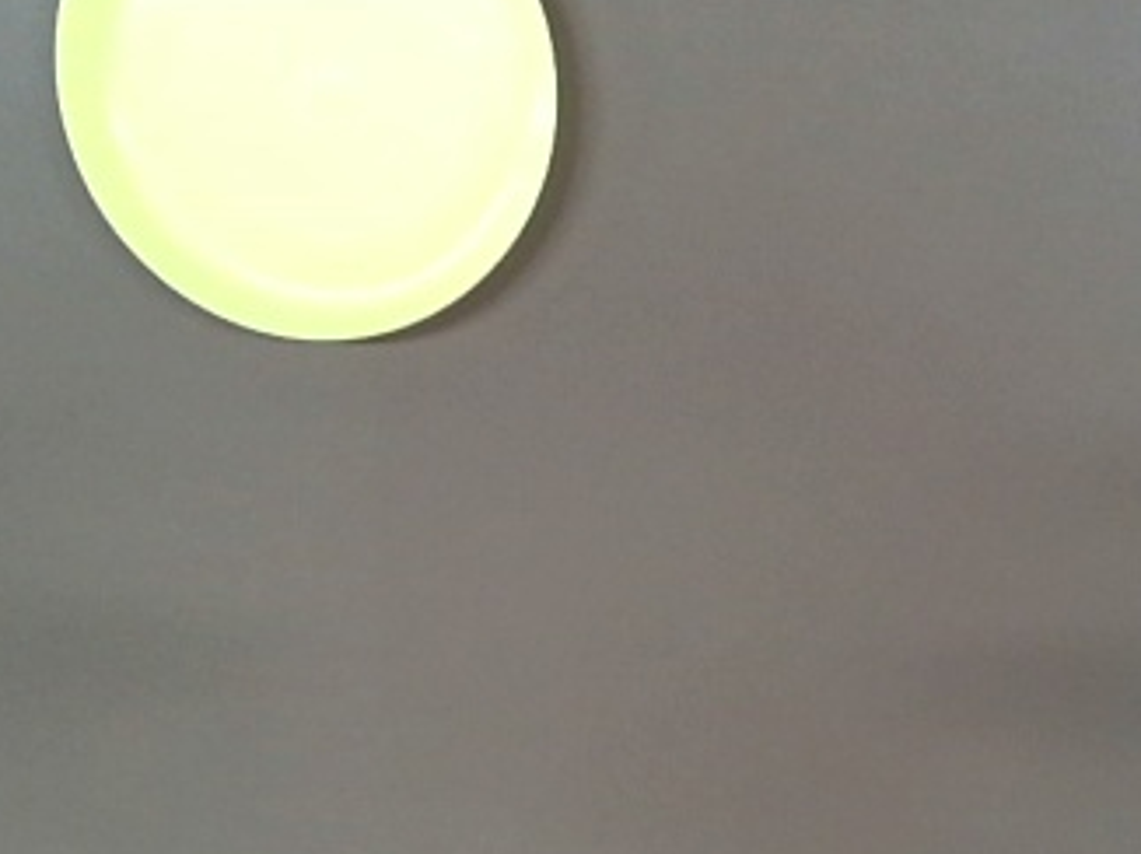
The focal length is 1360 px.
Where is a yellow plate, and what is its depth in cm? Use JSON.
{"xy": [302, 29], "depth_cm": 50.5}
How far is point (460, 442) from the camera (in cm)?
55.8
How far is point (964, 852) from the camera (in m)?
0.616
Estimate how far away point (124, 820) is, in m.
0.614
